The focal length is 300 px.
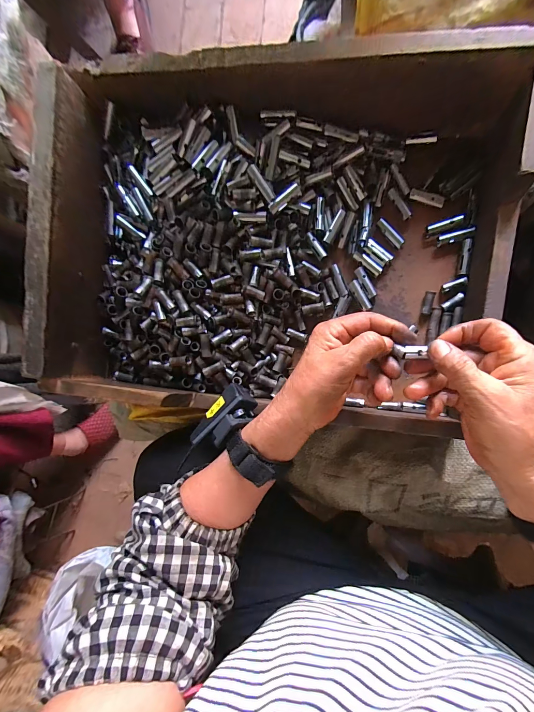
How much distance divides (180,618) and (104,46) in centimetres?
142.1

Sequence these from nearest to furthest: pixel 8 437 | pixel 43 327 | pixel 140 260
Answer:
pixel 43 327 → pixel 140 260 → pixel 8 437

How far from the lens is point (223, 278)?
13.60 inches

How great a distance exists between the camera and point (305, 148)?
350 millimetres

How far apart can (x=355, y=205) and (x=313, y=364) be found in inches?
8.42

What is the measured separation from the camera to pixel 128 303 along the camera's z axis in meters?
0.360

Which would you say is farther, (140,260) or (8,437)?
(8,437)

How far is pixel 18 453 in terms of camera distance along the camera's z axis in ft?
2.489

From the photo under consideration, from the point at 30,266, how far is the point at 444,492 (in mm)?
492

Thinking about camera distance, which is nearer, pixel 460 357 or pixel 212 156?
pixel 460 357

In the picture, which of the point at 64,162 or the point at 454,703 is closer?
the point at 454,703

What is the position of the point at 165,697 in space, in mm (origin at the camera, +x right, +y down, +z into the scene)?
(-72, 248, 190)

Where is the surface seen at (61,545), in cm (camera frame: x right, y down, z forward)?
(-68.6, 65.6, 100.1)

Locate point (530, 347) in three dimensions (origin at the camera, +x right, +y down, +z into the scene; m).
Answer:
(0.194, -0.004, 0.206)

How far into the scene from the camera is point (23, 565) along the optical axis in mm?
792

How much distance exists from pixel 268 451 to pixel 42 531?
1042 millimetres

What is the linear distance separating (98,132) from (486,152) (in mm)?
416

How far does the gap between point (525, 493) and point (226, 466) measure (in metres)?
0.237

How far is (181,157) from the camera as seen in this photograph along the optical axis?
36.3 centimetres

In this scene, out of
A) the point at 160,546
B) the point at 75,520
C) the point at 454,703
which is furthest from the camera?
the point at 75,520

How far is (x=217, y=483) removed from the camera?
0.878 feet

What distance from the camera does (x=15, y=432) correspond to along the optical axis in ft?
2.429

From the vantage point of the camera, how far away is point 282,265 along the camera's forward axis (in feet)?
1.179
